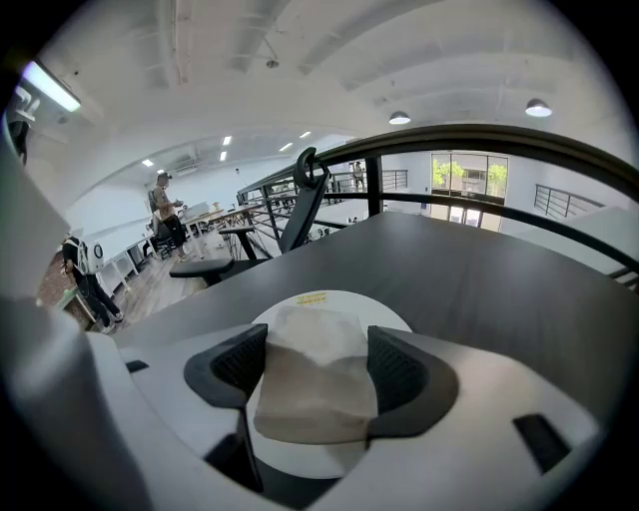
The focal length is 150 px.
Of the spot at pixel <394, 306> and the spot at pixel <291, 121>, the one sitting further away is the spot at pixel <291, 121>.
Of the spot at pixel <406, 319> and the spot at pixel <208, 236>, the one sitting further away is the spot at pixel <208, 236>.
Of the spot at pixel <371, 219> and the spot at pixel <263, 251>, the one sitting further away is the spot at pixel <263, 251>.
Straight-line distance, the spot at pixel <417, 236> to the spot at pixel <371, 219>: 16.2 cm.
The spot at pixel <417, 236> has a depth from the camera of 28.9 cm.
